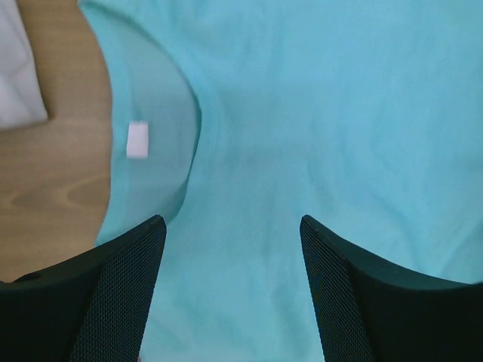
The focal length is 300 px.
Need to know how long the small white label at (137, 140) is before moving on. 1.1 inches
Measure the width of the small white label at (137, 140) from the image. 0.6 inches
